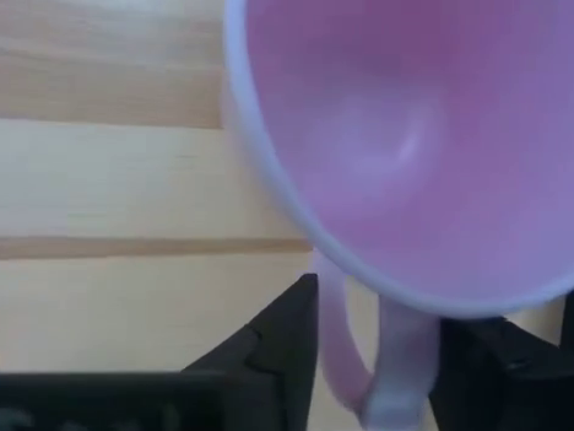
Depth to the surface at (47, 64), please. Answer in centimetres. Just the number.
12.8
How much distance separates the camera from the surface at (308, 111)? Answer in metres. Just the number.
0.142
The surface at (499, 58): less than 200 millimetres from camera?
Yes
